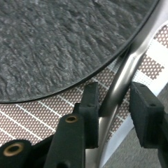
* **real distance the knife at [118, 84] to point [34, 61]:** 2 in
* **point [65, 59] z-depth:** 4 in
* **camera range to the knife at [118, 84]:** 4 in
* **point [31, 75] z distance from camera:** 4 in
